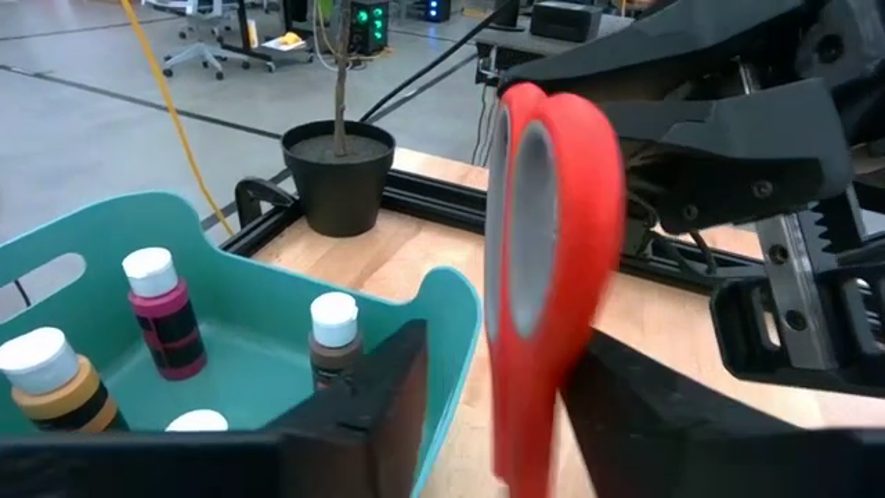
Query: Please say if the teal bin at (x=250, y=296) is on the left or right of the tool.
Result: Left
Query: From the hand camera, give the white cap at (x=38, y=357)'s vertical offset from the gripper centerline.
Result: Down: 69 millimeters
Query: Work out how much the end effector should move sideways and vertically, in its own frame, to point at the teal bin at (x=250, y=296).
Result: Left: 163 millimeters, down: 95 millimeters
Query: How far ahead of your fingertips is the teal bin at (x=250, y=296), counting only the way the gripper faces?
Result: 219 millimeters
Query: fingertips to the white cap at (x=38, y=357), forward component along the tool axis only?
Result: 92 millimeters
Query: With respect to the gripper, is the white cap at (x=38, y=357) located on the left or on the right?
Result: Left
